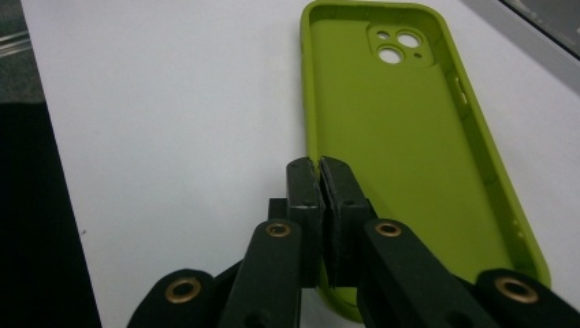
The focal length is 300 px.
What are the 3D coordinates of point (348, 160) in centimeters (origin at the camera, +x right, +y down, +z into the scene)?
(2.3, -0.1, 11.7)

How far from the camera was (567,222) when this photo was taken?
0.12 m

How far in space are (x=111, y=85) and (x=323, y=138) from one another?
0.10 meters

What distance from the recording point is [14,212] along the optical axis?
0.11 metres

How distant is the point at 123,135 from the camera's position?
0.424ft

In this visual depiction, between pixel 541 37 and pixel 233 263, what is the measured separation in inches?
8.40

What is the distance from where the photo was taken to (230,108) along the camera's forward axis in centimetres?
14.0

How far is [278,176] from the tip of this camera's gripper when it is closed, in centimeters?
1.9

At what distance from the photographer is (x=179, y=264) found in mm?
106

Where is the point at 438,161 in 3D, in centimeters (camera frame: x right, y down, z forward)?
(6.0, -0.1, 11.9)

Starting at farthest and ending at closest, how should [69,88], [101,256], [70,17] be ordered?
[70,17] → [69,88] → [101,256]

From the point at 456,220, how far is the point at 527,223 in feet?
0.07

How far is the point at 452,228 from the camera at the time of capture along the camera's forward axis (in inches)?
4.02

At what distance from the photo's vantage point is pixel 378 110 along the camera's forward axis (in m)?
0.13

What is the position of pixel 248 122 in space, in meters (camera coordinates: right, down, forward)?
(-0.019, -0.019, 0.137)

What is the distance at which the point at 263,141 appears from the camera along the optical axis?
0.436 ft

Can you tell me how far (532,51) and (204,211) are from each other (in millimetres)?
200

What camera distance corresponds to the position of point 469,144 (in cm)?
12.4

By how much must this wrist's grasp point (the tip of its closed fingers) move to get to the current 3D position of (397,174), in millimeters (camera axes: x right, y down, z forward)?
(33, -2, 2)

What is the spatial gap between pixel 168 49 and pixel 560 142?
0.655 ft

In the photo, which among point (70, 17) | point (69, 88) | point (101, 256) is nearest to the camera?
point (101, 256)

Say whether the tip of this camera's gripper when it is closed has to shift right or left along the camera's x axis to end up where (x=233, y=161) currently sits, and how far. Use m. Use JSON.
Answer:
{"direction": "left", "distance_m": 0.033}

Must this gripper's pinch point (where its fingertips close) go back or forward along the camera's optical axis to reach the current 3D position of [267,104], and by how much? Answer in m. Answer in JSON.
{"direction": "forward", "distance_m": 0.030}

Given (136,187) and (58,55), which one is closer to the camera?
(136,187)

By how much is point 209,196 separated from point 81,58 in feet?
0.34

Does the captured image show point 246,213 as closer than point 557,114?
Yes

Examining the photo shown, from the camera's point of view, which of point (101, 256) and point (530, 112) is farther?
point (530, 112)
